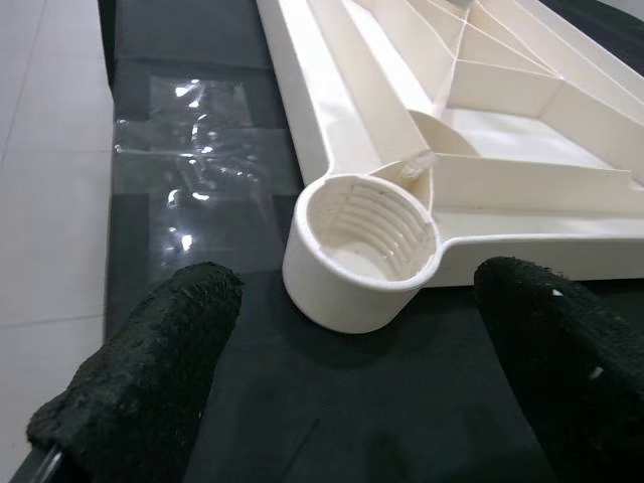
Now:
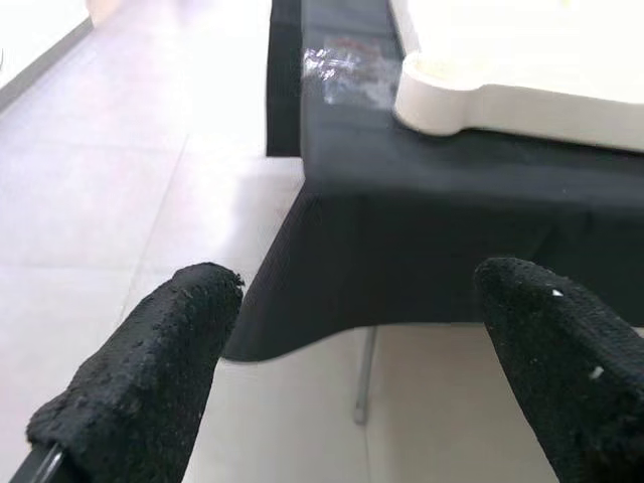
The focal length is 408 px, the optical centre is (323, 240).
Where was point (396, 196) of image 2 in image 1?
out of view
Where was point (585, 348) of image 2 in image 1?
on the gripper
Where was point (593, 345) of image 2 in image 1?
on the gripper
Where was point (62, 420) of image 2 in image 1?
on the gripper
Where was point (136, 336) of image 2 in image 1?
on the gripper
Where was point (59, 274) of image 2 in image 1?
out of view
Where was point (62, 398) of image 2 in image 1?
on the gripper
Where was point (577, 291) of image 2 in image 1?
on the gripper
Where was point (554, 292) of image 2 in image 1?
on the gripper
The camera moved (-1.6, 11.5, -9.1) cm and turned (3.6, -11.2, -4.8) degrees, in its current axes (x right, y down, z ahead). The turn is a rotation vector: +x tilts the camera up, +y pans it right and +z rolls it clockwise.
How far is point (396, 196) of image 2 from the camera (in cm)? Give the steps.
Same point in image 1: out of view, so can't triangulate
Depth ~ 21.6 cm
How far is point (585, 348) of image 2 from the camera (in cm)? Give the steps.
Same point in image 1: it moves with the camera, so can't triangulate
Depth ~ 6.3 cm
